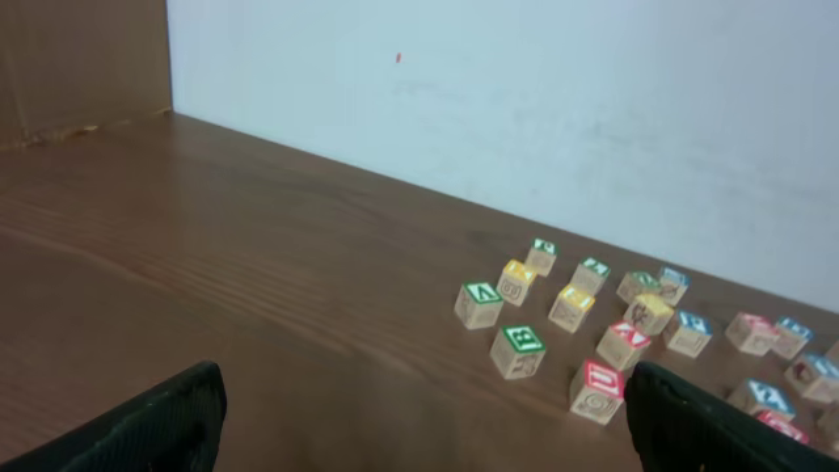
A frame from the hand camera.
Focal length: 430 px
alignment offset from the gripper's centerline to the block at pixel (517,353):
7.3 cm right, 15.3 cm down
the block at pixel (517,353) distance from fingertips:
25.1 cm
